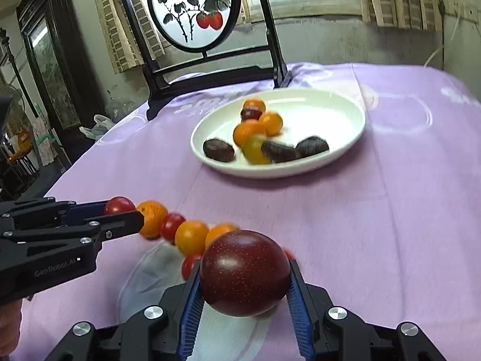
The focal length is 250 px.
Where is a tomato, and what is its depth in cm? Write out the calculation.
Pixel: (172, 221)
Edges: (164, 238), (177, 212)
Size in the image = sqrt((177 - 164)^2 + (238 - 212)^2) = 29 px
Physical size: about 3.0 cm
Distance from the camera = focal length * physical size / size in the image = 250 * 3.0 / 29 = 25.9 cm
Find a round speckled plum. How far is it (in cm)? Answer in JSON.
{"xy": [244, 266], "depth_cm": 9.6}
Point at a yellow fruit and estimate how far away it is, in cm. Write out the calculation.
Pixel: (152, 210)
Edges: (150, 200), (155, 238)
Size in the image = sqrt((155 - 150)^2 + (238 - 200)^2) = 38 px
Physical size: about 4.2 cm
Distance from the camera = focal length * physical size / size in the image = 250 * 4.2 / 38 = 27.6 cm
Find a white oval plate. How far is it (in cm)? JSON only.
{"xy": [330, 115], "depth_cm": 35.5}
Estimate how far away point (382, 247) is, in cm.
19.1
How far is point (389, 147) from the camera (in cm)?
27.8
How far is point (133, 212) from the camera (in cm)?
17.4
